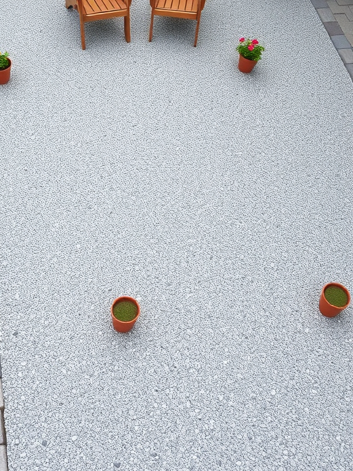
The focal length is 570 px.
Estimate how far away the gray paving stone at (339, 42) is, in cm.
572.3
